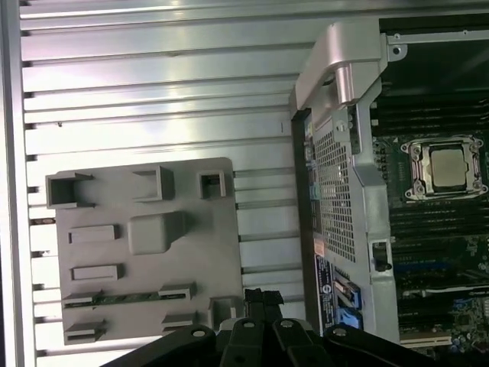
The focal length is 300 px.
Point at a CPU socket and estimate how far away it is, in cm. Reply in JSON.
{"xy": [445, 164], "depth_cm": 35.5}
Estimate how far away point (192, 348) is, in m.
0.101
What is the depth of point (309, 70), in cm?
26.8
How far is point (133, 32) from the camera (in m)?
0.381
